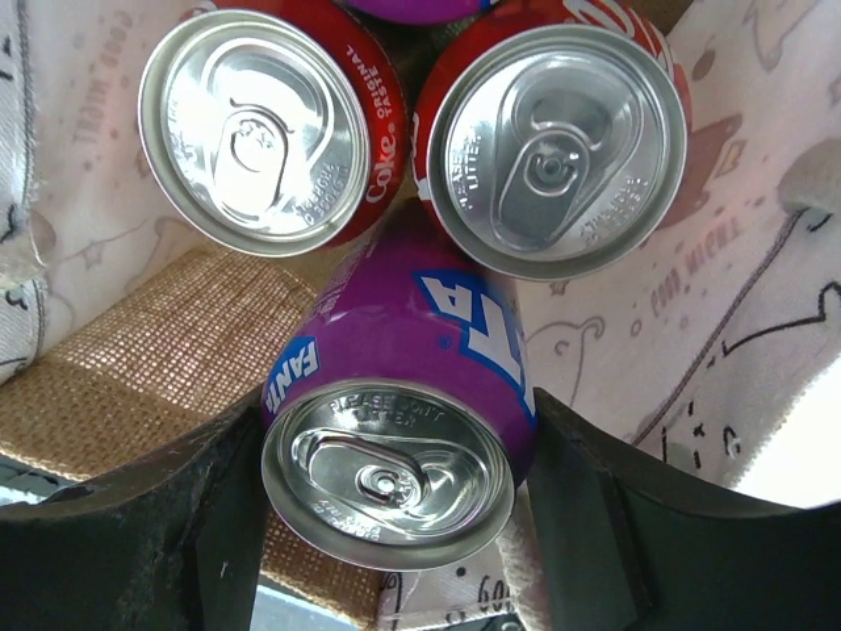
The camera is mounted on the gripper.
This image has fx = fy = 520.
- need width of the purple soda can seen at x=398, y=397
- The span of the purple soda can seen at x=398, y=397 from edge to edge is 2.2 inches.
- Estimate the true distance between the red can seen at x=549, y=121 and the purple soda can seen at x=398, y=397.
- The direct distance between the red can seen at x=549, y=121 and the purple soda can seen at x=398, y=397 works out to 2.5 inches.
